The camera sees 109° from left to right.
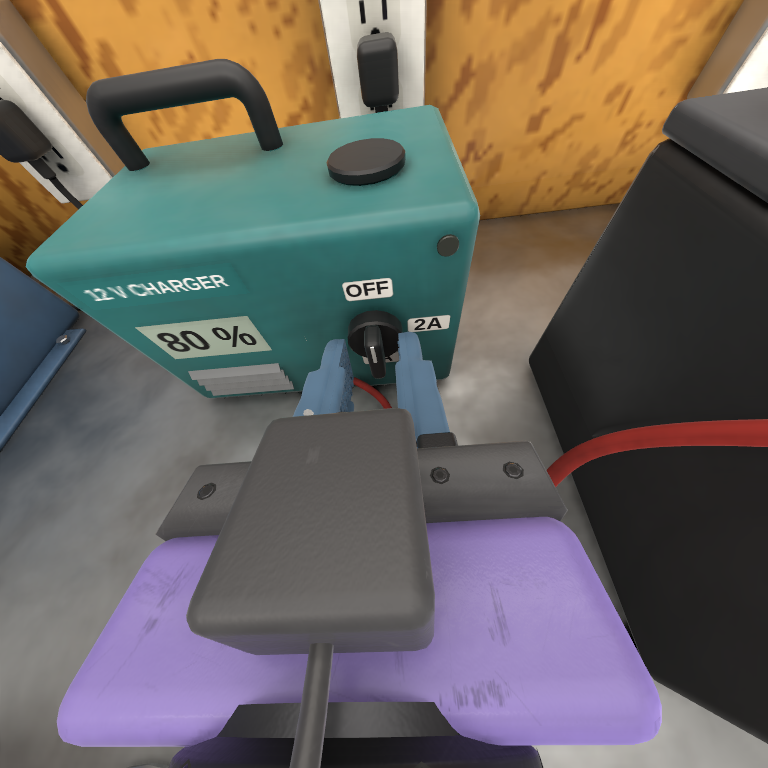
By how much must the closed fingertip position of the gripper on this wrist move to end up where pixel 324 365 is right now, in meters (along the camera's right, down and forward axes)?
(-0.023, 0.007, -0.027)

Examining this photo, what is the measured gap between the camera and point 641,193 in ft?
0.371

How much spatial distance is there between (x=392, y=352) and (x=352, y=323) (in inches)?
1.25

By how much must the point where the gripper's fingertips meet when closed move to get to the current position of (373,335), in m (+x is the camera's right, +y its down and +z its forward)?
(0.000, -0.010, -0.013)

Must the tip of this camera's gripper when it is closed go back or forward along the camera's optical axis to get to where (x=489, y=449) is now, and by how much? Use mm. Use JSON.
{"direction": "back", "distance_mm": 86}

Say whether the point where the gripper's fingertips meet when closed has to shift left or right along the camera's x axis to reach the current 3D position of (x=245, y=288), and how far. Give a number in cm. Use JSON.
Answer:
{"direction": "left", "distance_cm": 6.6}

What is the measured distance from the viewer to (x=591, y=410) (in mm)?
154

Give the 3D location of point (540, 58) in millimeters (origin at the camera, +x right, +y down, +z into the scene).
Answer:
(134, -278, 231)

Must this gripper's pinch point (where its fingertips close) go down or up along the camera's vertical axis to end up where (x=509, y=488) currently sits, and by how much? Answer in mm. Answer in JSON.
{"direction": "down", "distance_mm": 40}

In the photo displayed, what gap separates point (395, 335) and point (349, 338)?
27 mm

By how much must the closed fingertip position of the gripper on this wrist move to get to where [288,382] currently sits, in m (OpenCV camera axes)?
(-0.070, 0.015, 0.057)

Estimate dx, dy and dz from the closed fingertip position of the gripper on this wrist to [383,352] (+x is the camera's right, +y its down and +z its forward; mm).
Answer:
(5, -3, 2)

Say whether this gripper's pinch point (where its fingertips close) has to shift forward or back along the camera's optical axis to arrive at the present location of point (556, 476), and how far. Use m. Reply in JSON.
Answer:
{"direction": "back", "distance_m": 0.055}

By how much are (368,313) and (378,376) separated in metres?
0.038

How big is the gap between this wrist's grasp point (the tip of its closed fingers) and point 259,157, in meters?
0.139

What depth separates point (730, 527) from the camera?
9.1cm

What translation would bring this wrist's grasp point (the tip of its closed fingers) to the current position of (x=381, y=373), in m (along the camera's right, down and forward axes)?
(0.004, 0.010, 0.006)

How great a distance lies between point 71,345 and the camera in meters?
0.298

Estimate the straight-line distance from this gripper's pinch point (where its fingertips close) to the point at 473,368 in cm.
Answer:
11.3

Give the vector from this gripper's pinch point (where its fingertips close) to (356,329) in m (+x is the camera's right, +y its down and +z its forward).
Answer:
(-0.010, -0.015, -0.004)
